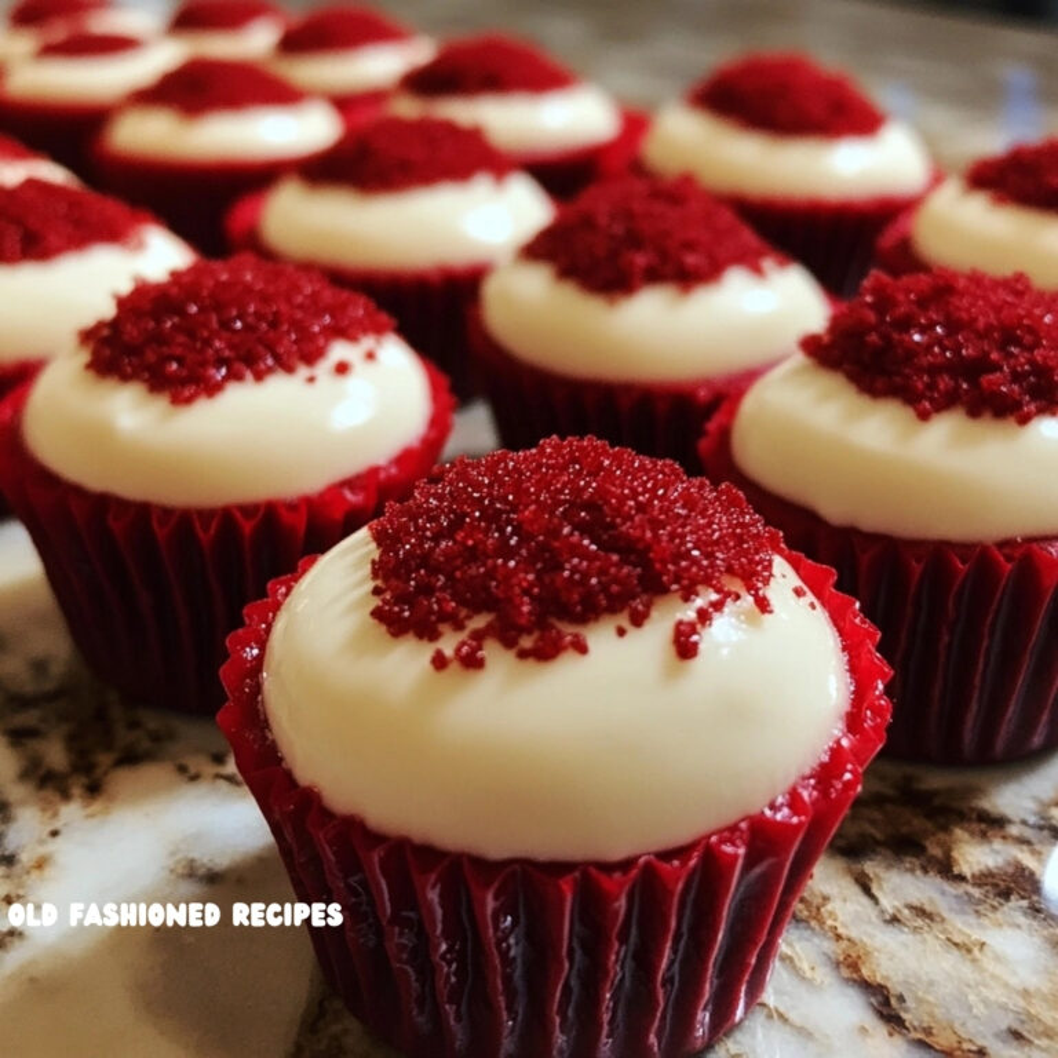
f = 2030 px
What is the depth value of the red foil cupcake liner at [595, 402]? Roughly 35.4 cm
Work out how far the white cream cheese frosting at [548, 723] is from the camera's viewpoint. Roughly 23.8 cm
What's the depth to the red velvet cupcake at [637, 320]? Roughly 34.8 cm
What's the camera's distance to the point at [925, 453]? Roughly 28.8 cm
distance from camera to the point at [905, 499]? Roughly 29.0 cm
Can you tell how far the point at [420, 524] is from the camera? Roughly 25.6 cm
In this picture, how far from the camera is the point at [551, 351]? Roughly 35.6 cm
